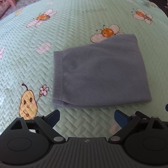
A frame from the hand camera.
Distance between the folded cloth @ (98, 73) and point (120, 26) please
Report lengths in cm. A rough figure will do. 28 centimeters
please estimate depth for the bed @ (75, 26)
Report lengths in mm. 348 millimeters
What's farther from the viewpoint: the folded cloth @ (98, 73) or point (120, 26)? point (120, 26)
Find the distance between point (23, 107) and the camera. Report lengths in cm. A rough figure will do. 25 centimeters
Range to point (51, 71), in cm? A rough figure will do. 28 centimeters
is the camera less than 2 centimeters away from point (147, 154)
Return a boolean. false
